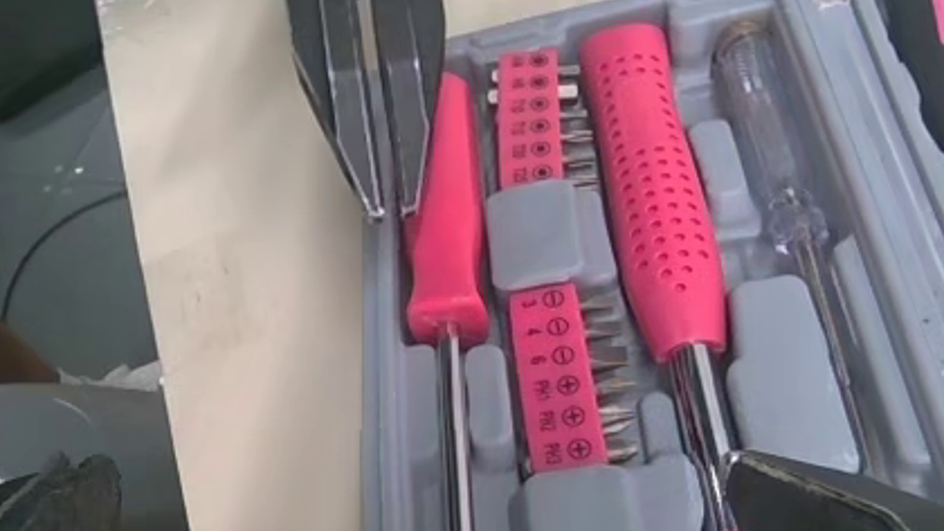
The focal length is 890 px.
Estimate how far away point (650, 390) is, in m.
0.196
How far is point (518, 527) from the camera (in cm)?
18.6
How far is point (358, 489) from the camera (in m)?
0.212
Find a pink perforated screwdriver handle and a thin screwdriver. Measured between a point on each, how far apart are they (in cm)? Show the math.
Pink perforated screwdriver handle: pixel (664, 237), depth ≈ 19.7 cm
Thin screwdriver: pixel (749, 77), depth ≈ 22.1 cm
Gap in the image plane ≈ 5.4 cm
Depth gap = 22.1 − 19.7 = 2.4 cm
Straight-line distance = √(gap in the image plane² + depth gap²) = √(5.4² + 2.4²) = 5.9 cm
